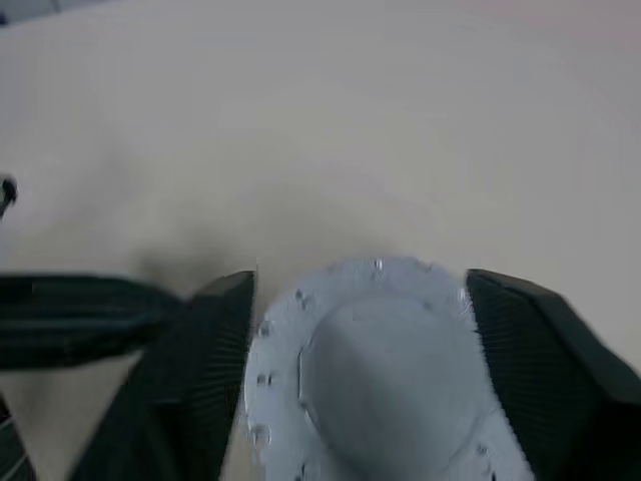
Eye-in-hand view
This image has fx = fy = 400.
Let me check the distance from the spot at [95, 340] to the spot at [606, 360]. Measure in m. 0.137
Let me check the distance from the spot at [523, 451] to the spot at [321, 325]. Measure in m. 0.067
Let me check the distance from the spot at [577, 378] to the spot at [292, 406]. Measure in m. 0.075
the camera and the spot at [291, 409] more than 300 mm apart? no
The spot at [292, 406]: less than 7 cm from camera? no
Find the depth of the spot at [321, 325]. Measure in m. 0.129
